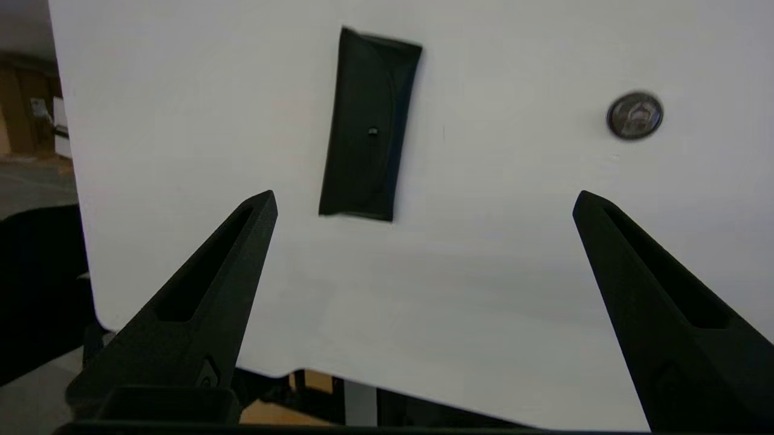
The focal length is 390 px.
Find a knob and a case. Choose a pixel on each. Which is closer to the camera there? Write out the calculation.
Knob: pixel (634, 115), depth ~ 28.9 cm
Case: pixel (369, 124), depth ~ 35.1 cm
Compare the depths: 28.9 < 35.1
Answer: knob
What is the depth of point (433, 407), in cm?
40.3
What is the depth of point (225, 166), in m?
0.479
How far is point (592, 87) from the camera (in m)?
0.306
